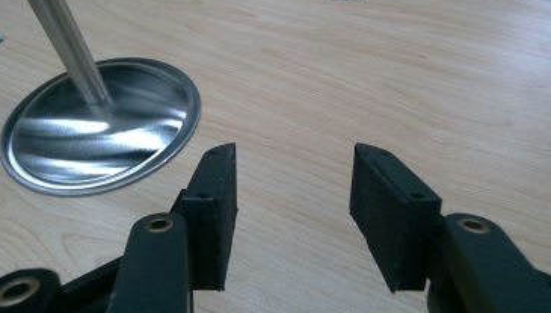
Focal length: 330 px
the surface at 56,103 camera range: 246 mm.
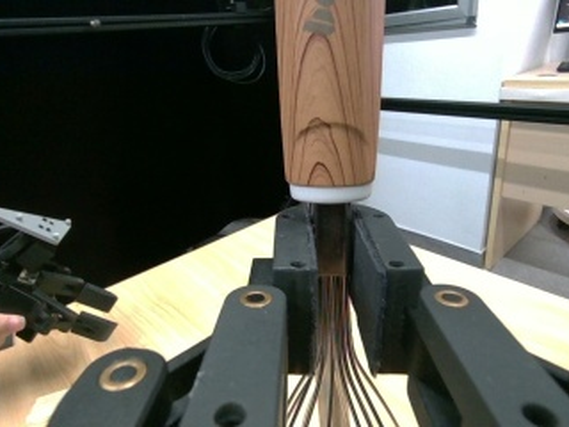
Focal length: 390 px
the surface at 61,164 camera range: 1310 mm.
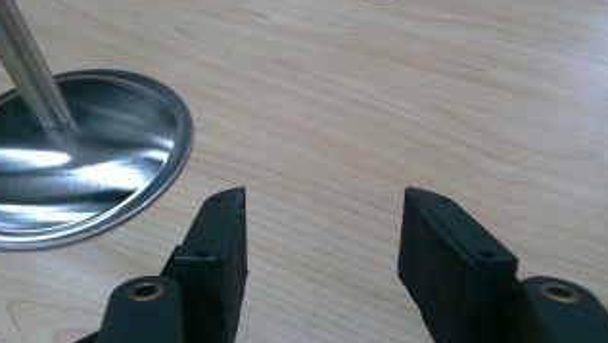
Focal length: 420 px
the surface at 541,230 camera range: 214 mm.
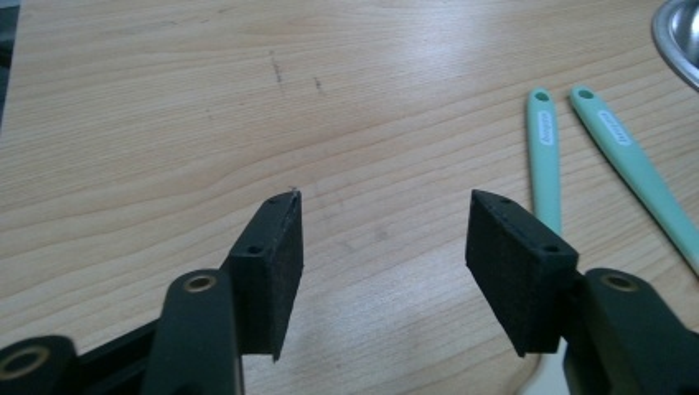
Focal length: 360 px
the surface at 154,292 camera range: 148 mm.
